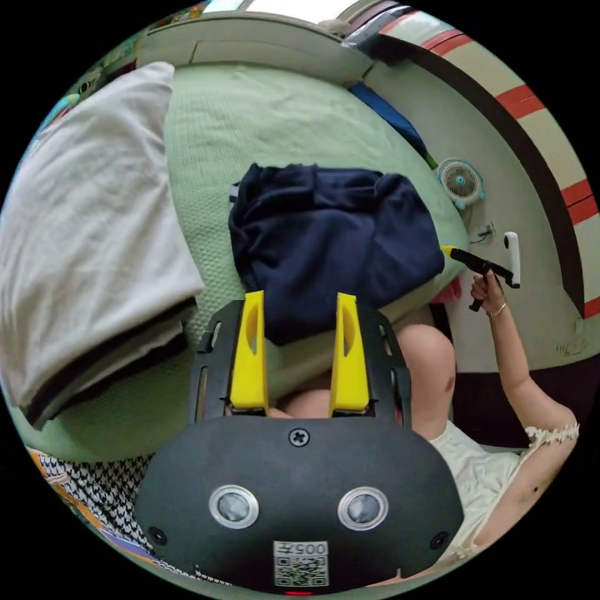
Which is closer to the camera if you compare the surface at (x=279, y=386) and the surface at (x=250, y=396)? surface at (x=250, y=396)
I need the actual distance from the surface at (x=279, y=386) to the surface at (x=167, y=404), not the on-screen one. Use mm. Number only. 163
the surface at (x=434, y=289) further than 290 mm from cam yes
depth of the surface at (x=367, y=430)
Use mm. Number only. 48
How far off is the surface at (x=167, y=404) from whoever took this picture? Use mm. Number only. 168
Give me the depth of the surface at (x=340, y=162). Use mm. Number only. 354
